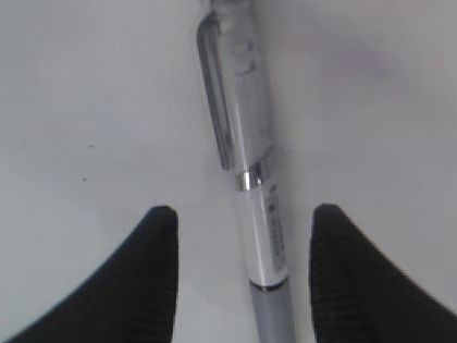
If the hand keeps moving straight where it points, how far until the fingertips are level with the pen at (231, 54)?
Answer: 2.3 centimetres
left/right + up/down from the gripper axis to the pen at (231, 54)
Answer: left 0.4 centimetres, then up 3.7 centimetres
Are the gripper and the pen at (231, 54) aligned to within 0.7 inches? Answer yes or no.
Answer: no
